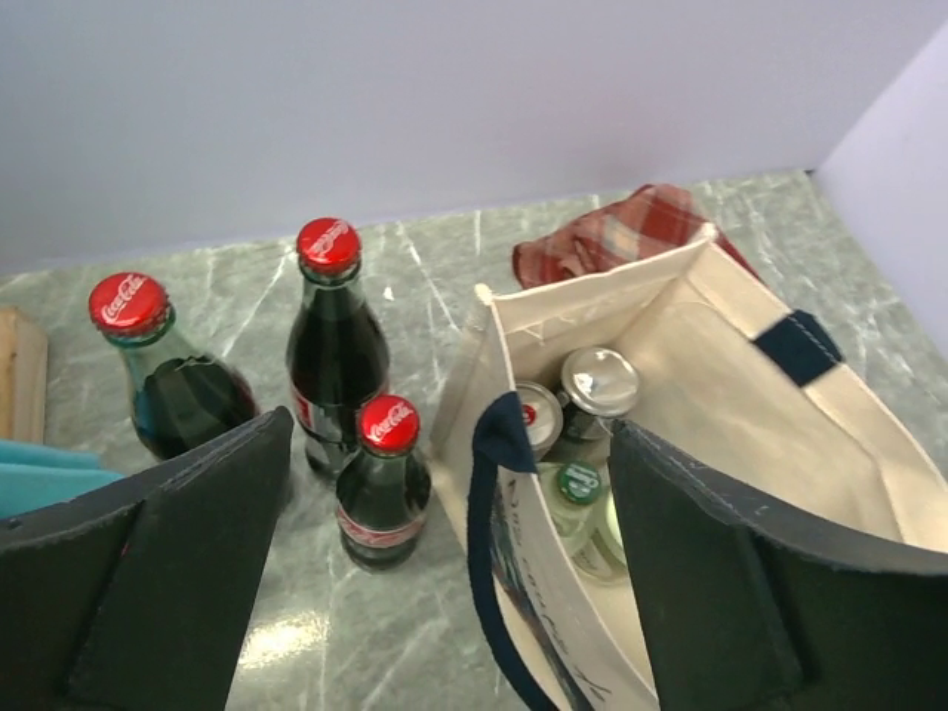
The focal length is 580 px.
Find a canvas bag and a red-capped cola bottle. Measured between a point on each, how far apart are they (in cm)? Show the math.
Canvas bag: pixel (748, 388), depth ≈ 34.2 cm
Red-capped cola bottle: pixel (336, 348), depth ≈ 29.9 cm
Gap in the image plane ≈ 23.5 cm
Depth gap = 34.2 − 29.9 = 4.3 cm
Distance = √(gap in the image plane² + depth gap²) = √(23.5² + 4.3²) = 23.9 cm
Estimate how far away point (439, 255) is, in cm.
61.3
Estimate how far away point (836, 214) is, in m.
0.756
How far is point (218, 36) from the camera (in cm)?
40.5
